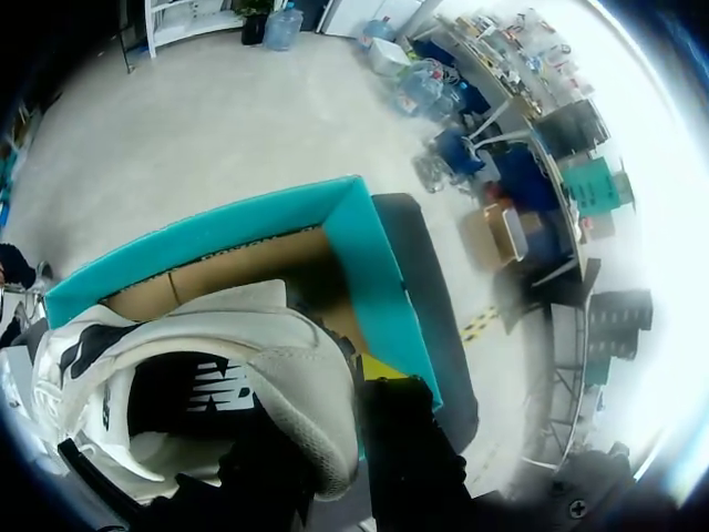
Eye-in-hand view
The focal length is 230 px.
pixel (261, 210) distance from the teal shoebox at (378, 256): 0.130 m.
pixel (335, 81) depth estimate: 1.375 m.
3D distance between pixel (438, 123) and pixel (400, 77): 0.553 m.
